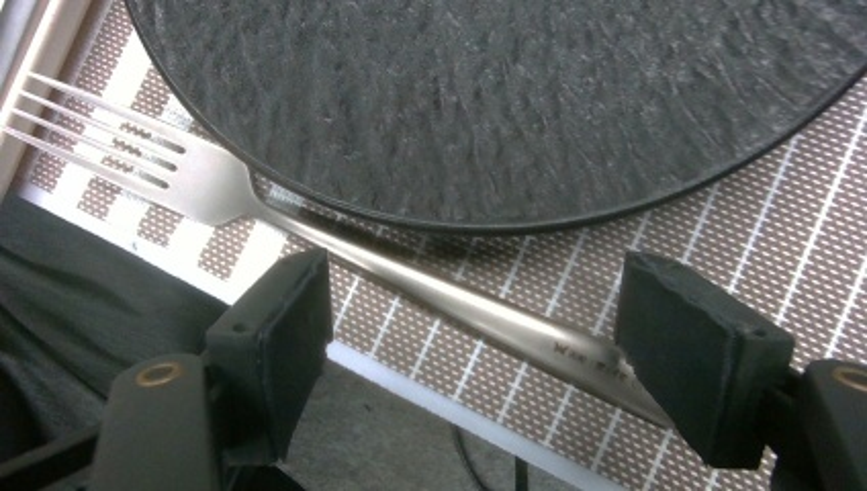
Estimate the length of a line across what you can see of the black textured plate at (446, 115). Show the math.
True size ≈ 14.1 cm
Edges: (195, 115), (814, 115)
Size in the image = 814 − 195 = 619 px
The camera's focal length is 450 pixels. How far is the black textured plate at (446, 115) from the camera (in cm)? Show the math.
Distance from the camera = focal length × true size ÷ size in the image = 450 × 14.1 ÷ 619 = 10.3 cm
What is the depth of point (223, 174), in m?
0.133
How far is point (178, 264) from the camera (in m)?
0.134
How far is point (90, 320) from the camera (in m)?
0.232
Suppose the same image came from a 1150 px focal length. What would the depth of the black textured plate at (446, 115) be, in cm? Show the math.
Distance from the camera = focal length × true size ÷ size in the image = 1150 × 14.1 ÷ 619 = 26.2 cm
